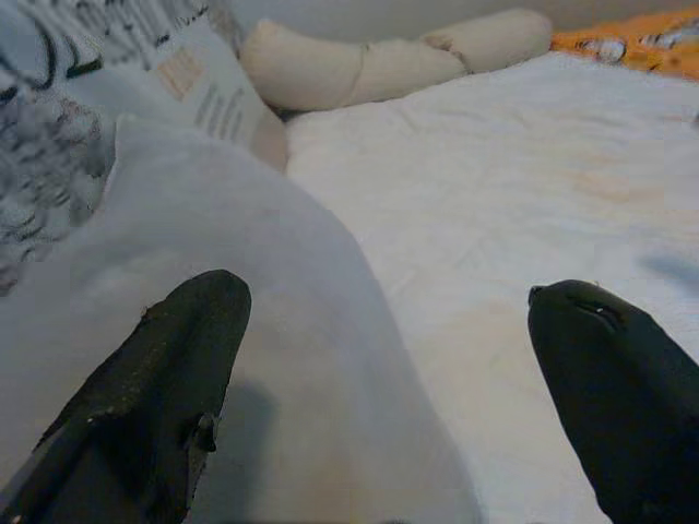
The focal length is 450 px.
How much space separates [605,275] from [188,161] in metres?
0.376

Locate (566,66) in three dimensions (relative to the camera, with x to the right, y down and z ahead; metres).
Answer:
(0.448, -0.422, 0.940)

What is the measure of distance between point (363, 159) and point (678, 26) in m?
0.823

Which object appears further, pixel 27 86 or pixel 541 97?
pixel 541 97

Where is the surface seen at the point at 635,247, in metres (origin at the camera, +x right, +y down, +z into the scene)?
(0.282, -0.018, 0.447)

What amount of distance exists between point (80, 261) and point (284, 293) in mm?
80

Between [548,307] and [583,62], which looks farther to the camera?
[583,62]

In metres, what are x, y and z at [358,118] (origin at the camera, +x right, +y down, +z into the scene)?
(0.010, -0.304, 0.926)

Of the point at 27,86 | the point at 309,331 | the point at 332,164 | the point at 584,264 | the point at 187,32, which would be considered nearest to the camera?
the point at 309,331

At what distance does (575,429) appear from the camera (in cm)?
8.4

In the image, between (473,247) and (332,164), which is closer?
(473,247)

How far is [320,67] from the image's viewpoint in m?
0.965

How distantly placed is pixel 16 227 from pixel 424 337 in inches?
11.82

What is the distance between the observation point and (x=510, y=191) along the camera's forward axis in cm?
57.9

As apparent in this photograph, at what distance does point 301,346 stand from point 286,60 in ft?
2.995

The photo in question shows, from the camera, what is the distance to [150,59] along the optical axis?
0.469m

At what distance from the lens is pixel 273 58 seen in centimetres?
94.0

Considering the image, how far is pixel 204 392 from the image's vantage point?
0.077m

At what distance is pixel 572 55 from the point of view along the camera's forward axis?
99.7cm

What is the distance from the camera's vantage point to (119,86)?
14.83 inches

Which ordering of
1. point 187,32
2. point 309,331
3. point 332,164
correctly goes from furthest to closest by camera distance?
point 332,164 > point 187,32 > point 309,331

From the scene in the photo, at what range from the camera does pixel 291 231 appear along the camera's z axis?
0.794ft

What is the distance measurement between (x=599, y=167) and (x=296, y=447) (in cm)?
59.5
